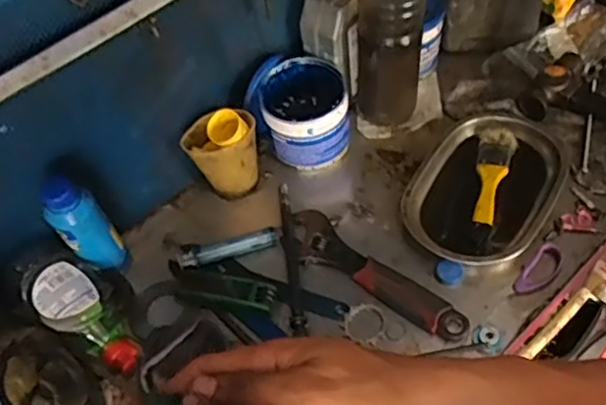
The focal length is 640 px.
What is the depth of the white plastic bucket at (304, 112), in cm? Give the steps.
Edges: (306, 55), (305, 170)
True size parallel to the image plane ≈ 14.0 cm
Size in pixels = √((306 − 305)² + (170 − 55)²) = 115 px
Distance = focal length × true size / size in pixels = 640 × 14.0 / 115 = 77.9 cm
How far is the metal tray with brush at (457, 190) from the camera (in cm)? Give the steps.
Edges: (532, 121), (440, 258)
True size parallel to the image plane ≈ 19.5 cm
Size in pixels = √((532 − 440)² + (258 − 121)²) = 165 px
Distance = focal length × true size / size in pixels = 640 × 19.5 / 165 = 75.6 cm
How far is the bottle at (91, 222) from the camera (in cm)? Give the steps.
Edges: (45, 181), (123, 270)
True size parallel to the image plane ≈ 12.4 cm
Size in pixels = √((123 − 45)² + (270 − 181)²) = 118 px
Distance = focal length × true size / size in pixels = 640 × 12.4 / 118 = 67.3 cm
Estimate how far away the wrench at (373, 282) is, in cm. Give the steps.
Edges: (293, 215), (465, 336)
True size parallel to the image plane ≈ 22.9 cm
Size in pixels = √((465 − 293)² + (336 − 215)²) = 210 px
Distance = focal length × true size / size in pixels = 640 × 22.9 / 210 = 69.8 cm
